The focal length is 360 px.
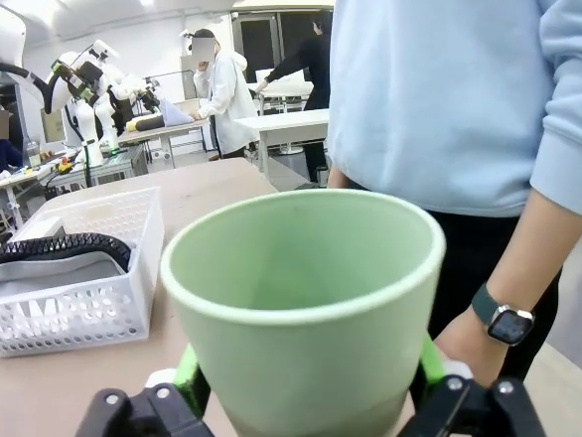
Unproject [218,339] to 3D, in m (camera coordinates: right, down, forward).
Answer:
(-0.017, 0.029, 0.080)

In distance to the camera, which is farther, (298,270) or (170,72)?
(170,72)

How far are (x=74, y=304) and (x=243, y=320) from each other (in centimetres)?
27.3

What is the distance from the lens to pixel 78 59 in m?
0.713

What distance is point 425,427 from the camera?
0.253 ft

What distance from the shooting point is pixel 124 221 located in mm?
521

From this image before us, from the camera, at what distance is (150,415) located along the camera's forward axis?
91 millimetres

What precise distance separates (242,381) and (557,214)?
27.0 cm

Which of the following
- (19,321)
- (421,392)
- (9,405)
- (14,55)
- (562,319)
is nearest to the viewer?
(421,392)

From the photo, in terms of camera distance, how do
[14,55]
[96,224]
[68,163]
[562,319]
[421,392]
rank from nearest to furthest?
[421,392]
[96,224]
[14,55]
[562,319]
[68,163]

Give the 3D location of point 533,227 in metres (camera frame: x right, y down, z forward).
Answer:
(0.199, 0.007, 0.246)

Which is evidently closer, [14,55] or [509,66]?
[509,66]

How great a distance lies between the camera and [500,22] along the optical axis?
23.8 cm

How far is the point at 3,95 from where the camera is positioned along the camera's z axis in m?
3.589

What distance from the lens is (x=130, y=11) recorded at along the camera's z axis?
408.5 centimetres

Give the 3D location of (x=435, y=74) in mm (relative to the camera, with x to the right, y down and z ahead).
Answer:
(131, -130, 288)

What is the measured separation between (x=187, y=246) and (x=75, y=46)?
594.8cm

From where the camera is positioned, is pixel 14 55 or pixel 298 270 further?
pixel 14 55

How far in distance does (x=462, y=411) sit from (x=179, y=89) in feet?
18.808

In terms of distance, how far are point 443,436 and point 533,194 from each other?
252 mm

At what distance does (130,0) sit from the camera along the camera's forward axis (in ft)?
12.061

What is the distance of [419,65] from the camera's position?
29.4 cm

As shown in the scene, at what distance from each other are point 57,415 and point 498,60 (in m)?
0.473
